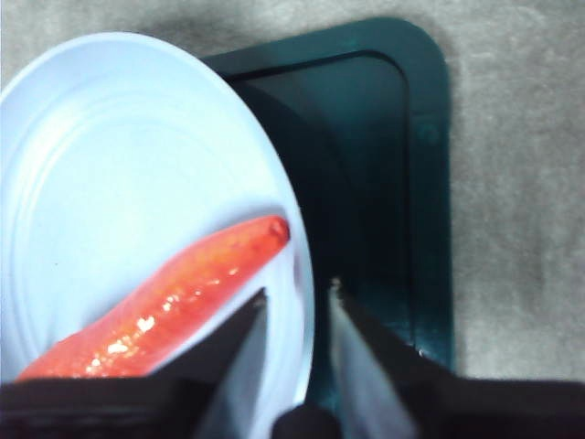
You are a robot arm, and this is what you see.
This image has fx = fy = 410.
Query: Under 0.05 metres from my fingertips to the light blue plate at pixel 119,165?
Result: no
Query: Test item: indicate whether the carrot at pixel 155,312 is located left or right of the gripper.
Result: left
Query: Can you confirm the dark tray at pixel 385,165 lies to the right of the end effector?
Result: yes
